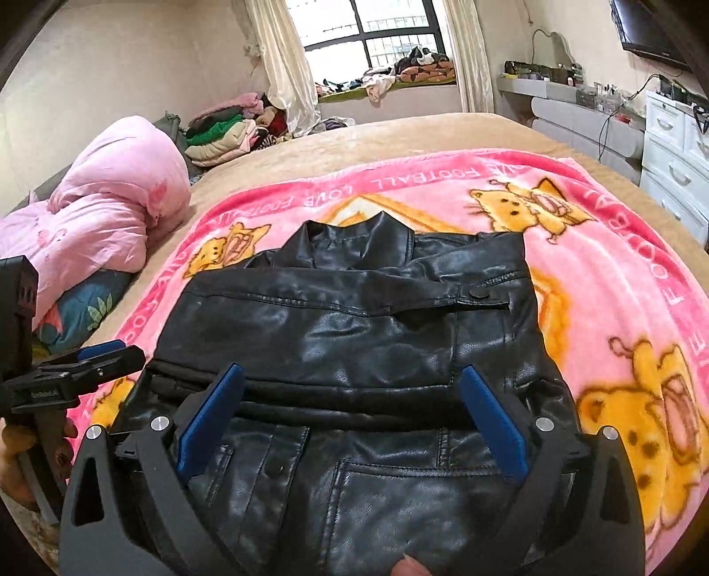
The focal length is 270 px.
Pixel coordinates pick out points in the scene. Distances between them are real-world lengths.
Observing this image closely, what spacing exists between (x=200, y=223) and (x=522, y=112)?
283.6cm

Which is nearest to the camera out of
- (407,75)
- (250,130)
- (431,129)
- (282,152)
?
(431,129)

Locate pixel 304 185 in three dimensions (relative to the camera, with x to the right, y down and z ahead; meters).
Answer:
(-0.124, -0.270, 0.655)

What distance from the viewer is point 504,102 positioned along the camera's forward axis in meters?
1.907

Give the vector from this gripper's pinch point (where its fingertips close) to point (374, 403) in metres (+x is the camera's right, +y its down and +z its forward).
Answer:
(0.015, 0.043, 0.051)

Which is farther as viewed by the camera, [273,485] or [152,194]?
[152,194]

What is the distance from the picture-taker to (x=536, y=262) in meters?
0.277

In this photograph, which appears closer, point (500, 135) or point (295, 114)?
point (500, 135)

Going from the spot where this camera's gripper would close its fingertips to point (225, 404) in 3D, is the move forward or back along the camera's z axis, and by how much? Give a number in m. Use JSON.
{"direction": "back", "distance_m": 0.039}

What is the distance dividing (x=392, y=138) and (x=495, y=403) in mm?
1058

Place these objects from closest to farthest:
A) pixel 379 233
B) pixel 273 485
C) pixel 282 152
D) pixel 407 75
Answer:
pixel 273 485 → pixel 379 233 → pixel 282 152 → pixel 407 75

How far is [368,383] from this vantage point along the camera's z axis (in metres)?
0.185

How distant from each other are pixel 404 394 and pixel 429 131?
3.503ft

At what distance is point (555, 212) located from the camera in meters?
0.334

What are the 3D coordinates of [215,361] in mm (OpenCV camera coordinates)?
(-133, 69, 235)

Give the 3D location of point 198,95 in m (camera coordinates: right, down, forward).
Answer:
(-1.562, -1.977, 1.885)

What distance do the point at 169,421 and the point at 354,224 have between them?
1.291 ft

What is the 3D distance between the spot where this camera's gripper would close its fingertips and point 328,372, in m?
0.080

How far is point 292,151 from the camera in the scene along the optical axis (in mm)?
1215

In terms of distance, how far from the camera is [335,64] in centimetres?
234.6

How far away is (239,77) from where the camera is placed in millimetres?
1936

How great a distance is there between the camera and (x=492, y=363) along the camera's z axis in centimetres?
15.9

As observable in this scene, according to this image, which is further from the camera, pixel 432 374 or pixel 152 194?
pixel 152 194

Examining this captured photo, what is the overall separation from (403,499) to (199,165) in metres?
2.264

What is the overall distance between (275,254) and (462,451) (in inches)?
13.30

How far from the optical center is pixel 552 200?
1.175 ft

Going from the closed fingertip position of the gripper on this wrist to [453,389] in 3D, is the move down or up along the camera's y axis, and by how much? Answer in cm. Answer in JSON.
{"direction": "down", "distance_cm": 2.9}
